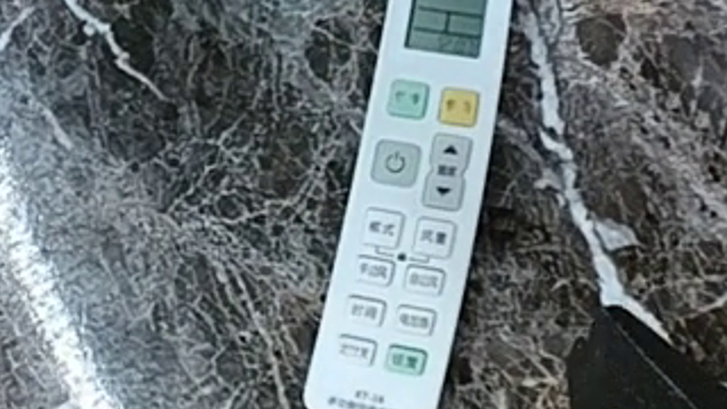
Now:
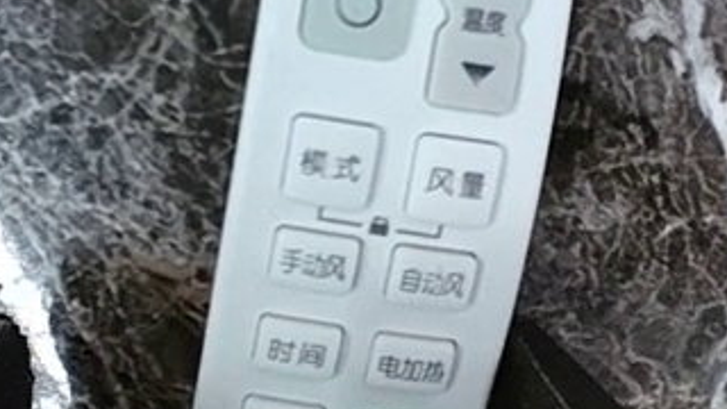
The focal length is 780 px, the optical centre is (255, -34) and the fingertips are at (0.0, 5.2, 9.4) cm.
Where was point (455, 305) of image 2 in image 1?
[434, 292]
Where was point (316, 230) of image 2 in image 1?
[374, 257]
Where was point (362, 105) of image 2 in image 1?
[395, 204]
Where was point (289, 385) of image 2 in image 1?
[360, 328]
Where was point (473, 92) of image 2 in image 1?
[441, 199]
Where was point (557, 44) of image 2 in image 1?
[481, 181]
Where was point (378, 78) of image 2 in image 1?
[402, 194]
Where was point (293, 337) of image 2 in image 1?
[362, 304]
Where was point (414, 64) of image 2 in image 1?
[418, 189]
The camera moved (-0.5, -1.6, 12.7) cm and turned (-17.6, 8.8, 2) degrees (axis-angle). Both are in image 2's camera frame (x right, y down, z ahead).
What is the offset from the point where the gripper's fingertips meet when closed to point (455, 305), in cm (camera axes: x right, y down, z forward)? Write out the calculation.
In image 1: (434, 292)
Lens distortion: too large to triangulate
Depth by eye ≈ 8.1 cm
Right of the camera ≈ 2.3 cm
Down from the camera ≈ 3.8 cm
From the fingertips = (right, down, depth) − fingertips = (2.3, 3.8, 8.1) − (0.0, 5.2, 9.4) = (2.3, -1.4, -1.3) cm
If I closed now, would that point be between the fingertips? maybe
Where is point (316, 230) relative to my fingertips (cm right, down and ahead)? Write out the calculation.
In image 1: (374, 257)
Lens distortion: too large to triangulate
Depth by eye ≈ 8.3 cm
Right of the camera ≈ 0.7 cm
Down from the camera ≈ 3.0 cm
From the fingertips = (right, down, depth) − fingertips = (0.7, 3.0, 8.3) − (0.0, 5.2, 9.4) = (0.7, -2.2, -1.1) cm
If I closed now, would that point be between the fingertips? no
